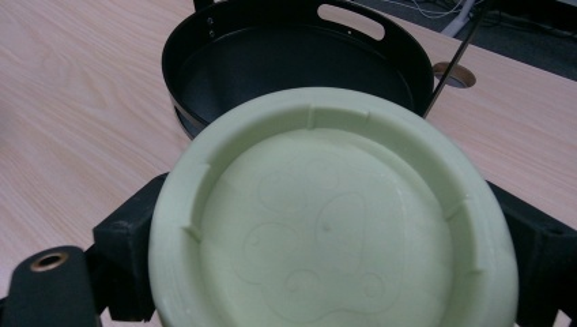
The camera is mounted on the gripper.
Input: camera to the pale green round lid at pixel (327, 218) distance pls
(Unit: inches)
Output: Its depth is about 3.0 in.
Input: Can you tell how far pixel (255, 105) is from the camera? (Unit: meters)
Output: Somewhere near 0.083 m.
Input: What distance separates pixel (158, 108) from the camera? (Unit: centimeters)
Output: 28.0 cm or so.
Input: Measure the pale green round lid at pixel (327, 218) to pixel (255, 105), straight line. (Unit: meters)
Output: Roughly 0.037 m in a straight line.
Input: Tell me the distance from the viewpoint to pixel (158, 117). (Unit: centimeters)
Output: That's 27.2 cm.
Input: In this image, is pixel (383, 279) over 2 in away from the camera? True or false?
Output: True
